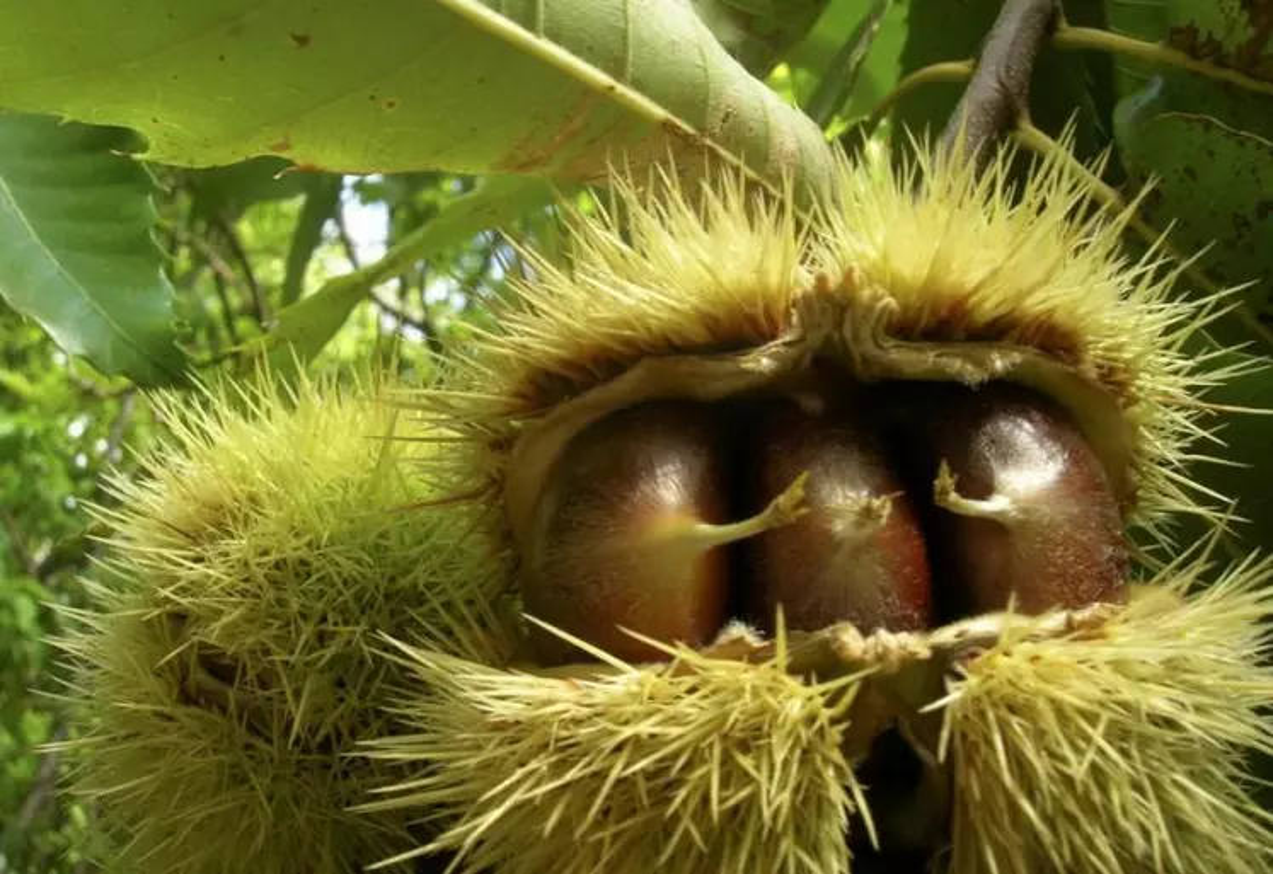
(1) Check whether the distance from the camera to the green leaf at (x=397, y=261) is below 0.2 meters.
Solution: no
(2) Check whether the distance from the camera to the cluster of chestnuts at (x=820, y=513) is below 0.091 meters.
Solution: no
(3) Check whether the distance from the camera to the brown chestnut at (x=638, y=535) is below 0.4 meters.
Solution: yes
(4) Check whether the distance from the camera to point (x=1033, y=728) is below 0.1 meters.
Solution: no
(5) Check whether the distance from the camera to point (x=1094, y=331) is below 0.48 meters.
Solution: yes
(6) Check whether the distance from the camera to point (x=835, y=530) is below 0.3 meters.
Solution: yes
